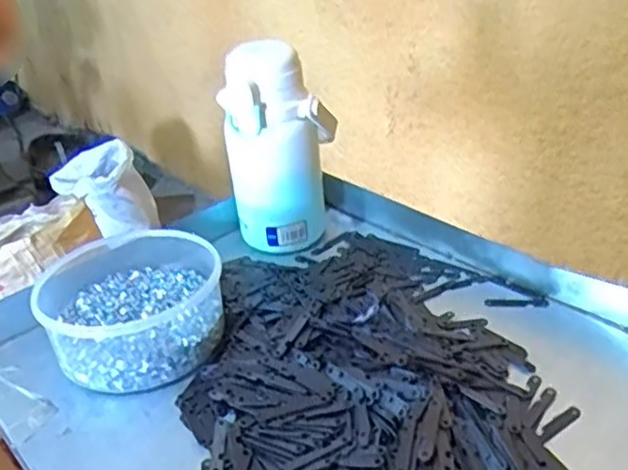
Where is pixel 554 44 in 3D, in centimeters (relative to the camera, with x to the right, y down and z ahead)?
(46.5, -36.8, 129.8)

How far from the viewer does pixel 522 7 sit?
4.347ft

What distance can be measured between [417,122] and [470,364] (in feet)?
4.086

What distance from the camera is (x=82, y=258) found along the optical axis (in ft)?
1.985

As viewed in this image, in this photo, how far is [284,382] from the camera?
1.614 ft

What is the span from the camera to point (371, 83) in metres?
1.751

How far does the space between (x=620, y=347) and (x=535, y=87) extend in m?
0.961

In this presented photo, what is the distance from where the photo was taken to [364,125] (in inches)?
73.47

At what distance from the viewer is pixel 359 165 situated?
75.77 inches

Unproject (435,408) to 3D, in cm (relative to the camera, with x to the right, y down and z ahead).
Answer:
(8.2, 11.6, 45.1)

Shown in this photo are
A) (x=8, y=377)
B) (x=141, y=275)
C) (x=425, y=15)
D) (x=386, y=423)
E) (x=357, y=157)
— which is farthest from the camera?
(x=357, y=157)

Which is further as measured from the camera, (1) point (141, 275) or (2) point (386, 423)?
(1) point (141, 275)

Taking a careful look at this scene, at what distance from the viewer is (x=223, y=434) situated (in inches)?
18.40

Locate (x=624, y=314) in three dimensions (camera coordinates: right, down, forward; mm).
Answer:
(240, 61, 519)

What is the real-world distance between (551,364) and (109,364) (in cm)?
33.3

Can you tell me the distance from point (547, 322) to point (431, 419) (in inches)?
6.43

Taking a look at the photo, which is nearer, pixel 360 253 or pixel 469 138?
pixel 360 253

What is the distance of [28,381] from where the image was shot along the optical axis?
0.560 m

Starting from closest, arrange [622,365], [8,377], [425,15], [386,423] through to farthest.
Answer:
[386,423] → [622,365] → [8,377] → [425,15]

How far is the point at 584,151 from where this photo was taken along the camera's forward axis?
4.399 ft

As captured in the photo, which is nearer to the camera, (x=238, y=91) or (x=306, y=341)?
(x=306, y=341)

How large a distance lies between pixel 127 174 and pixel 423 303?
178.0cm

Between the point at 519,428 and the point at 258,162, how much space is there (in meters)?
0.334
